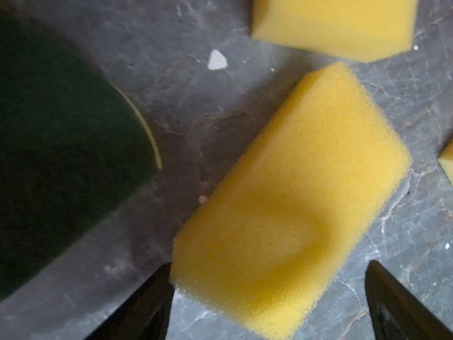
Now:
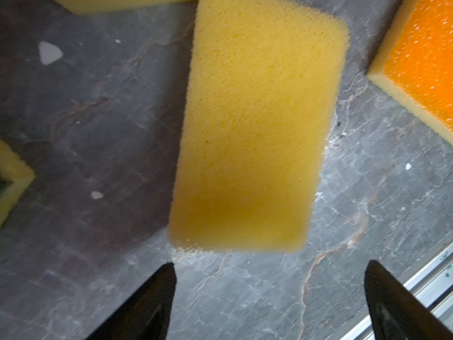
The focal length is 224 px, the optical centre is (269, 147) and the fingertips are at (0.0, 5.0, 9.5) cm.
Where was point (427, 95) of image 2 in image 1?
out of view
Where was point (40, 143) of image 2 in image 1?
[176, 136]
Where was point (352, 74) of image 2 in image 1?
[429, 154]
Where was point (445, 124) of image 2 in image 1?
out of view
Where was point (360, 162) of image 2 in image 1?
[414, 231]
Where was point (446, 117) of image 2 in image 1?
out of view
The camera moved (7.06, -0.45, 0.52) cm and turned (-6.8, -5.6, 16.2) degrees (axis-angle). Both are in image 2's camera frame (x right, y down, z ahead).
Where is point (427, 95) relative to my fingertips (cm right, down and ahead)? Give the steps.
Match in image 1: out of view, so can't triangulate
Depth by eye ≈ 13.3 cm
Right of the camera ≈ 9.4 cm
Down from the camera ≈ -2.9 cm
From the fingertips = (right, down, depth) - fingertips = (9.4, -2.9, 13.3) - (0.0, 5.0, 9.5) = (9.4, -7.9, 3.8) cm
Between the fingers? no
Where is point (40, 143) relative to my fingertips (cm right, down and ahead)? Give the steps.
Match in image 1: (176, 136)
Lens distortion: small
Without the rotation = (176, 136) rotated by (6.8, 5.6, -16.2) degrees = (197, 133)
Disparity in x = 197 - 40 = 157 px
Pixels from centre = 197 - 269 = -72 px
Depth = (focal length × move right - pixels from centre × move ahead) / disparity = (224 × 7.06 - (-72) × 0.52) / 157 = (1581.44 - (-37.44)) / 157 = 1618.88 / 157 = 10.3 cm
Right of the camera = (x - centre x) × depth / focal length = (40 - 269) × 10.3 / 224 = -10.5 cm
Down from the camera = (y - centre y) × depth / focal length = (143 - 147) × 10.3 / 224 = -0.2 cm
From the fingertips = (right, down, depth) - fingertips = (-10.5, -0.2, 10.3) - (0.0, 5.0, 9.5) = (-10.5, -5.2, 0.8) cm
Between the fingers? no
